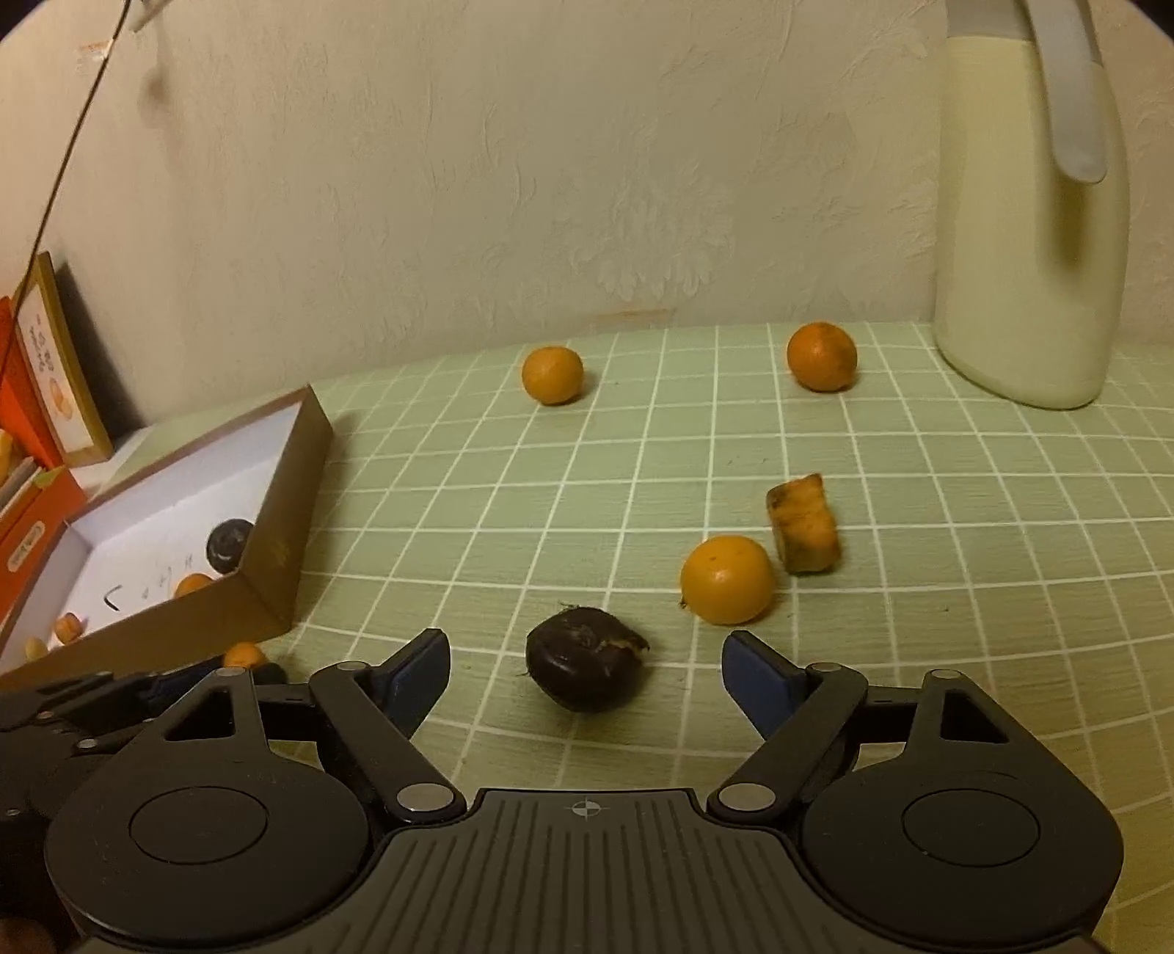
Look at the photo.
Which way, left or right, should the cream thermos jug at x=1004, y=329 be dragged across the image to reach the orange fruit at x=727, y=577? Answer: left
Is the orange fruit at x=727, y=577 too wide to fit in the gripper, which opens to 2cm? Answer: yes
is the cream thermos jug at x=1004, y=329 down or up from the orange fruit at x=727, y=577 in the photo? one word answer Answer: up
